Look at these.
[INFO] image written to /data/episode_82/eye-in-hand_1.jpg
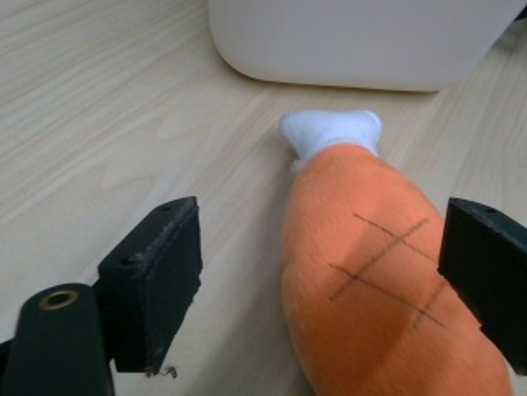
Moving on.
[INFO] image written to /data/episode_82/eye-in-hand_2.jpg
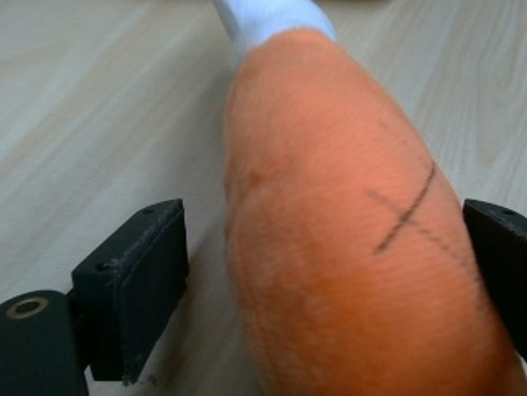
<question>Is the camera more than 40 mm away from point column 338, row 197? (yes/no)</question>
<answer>yes</answer>
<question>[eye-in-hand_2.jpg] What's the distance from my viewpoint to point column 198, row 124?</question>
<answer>135 mm</answer>
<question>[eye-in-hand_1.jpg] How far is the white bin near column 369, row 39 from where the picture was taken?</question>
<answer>185 mm</answer>
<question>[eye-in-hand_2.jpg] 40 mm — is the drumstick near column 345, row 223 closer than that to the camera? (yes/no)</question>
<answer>no</answer>
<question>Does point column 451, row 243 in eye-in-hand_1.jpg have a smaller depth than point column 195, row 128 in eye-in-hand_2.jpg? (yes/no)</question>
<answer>yes</answer>
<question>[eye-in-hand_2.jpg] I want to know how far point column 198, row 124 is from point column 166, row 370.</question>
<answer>82 mm</answer>
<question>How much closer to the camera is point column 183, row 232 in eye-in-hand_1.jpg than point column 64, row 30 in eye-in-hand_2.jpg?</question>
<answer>53 mm</answer>
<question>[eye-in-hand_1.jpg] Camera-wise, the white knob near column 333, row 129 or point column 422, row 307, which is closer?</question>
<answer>point column 422, row 307</answer>
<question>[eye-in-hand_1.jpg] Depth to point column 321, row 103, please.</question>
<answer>217 mm</answer>
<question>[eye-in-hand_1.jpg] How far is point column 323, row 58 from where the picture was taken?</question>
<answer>195 mm</answer>
